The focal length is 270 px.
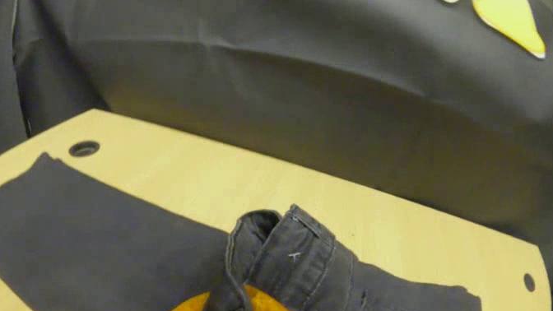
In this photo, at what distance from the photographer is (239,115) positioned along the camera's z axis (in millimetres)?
433

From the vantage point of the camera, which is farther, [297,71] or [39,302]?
[297,71]

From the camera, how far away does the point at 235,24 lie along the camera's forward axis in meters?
0.362

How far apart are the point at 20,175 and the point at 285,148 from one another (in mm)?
416

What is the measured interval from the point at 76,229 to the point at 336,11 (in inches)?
17.81

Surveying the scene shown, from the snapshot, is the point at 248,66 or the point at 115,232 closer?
the point at 115,232

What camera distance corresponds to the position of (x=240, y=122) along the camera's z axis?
43.8 cm

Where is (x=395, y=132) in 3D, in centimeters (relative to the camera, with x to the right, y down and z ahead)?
(18.3, -4.4, 37.7)

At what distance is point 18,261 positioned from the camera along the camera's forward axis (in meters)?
0.141

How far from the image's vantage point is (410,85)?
1.109 feet

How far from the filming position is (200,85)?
42.1cm

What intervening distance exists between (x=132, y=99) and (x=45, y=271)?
0.412 metres

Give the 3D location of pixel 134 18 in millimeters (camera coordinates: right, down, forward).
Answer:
(-240, -299, 376)

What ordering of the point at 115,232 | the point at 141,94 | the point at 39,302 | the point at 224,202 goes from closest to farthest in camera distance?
the point at 39,302 → the point at 115,232 → the point at 224,202 → the point at 141,94

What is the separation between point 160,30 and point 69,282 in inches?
17.56

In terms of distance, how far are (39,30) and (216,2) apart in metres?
0.493

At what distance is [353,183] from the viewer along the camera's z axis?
1.433ft

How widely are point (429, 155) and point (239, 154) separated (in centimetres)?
31.6

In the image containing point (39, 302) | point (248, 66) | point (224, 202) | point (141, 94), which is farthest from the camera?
point (141, 94)

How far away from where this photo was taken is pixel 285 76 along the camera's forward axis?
38.3 centimetres

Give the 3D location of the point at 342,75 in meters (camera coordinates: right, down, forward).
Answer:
(0.099, -0.131, 0.360)

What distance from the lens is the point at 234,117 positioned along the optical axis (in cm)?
43.7

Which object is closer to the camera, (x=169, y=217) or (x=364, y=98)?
(x=169, y=217)
